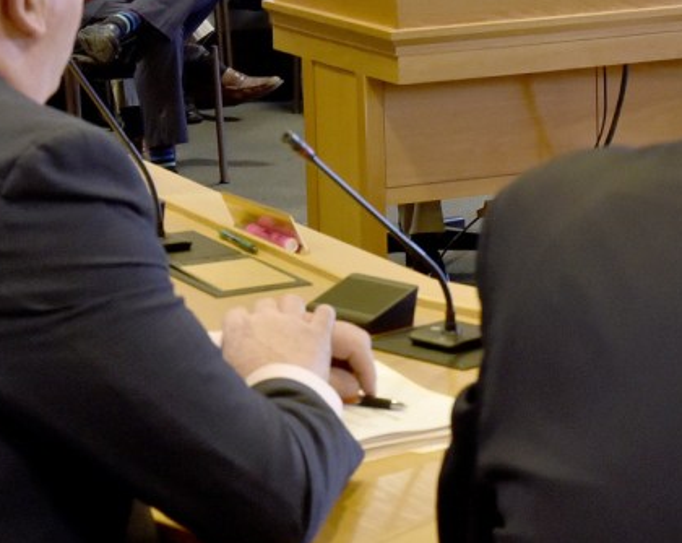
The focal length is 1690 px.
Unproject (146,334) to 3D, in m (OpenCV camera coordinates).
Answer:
(-0.15, 0.05, 1.35)

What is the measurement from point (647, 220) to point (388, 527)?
543 mm

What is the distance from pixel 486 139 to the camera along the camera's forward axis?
3.81 metres

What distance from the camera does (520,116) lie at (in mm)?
3835

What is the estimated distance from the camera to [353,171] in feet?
12.4

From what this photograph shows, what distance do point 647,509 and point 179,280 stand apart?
134 centimetres

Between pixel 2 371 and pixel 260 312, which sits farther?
pixel 260 312

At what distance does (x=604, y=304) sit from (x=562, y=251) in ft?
0.17

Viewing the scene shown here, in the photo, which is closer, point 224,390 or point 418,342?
point 224,390

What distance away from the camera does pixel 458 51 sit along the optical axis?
12.0 ft

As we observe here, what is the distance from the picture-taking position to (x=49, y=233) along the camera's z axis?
131 cm

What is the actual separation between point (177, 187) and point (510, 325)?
1857mm

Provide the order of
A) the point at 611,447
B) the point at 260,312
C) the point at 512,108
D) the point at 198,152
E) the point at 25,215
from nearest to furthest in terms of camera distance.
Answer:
the point at 611,447 < the point at 25,215 < the point at 260,312 < the point at 512,108 < the point at 198,152

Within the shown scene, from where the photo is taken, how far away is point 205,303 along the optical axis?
218 cm

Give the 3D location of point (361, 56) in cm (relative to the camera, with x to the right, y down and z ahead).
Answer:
(4, -47, 370)

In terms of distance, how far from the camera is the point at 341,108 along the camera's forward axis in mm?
3836

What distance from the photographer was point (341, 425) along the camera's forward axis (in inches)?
60.9

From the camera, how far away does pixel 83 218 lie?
133cm

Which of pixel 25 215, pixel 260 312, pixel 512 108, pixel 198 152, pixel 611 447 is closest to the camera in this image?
pixel 611 447

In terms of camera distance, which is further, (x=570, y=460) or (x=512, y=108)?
(x=512, y=108)

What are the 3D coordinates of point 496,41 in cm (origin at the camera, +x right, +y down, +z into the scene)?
(34, -50, 368)

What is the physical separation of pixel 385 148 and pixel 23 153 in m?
2.45

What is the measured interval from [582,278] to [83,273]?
44cm
